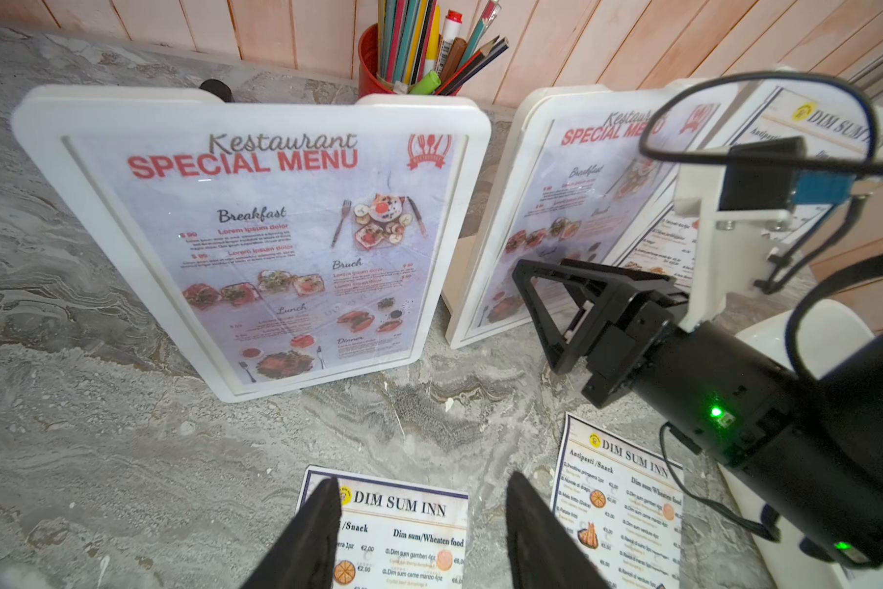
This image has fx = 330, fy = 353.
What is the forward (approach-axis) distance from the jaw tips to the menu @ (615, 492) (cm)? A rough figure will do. 14 cm
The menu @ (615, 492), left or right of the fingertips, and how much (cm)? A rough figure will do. right by 19 cm
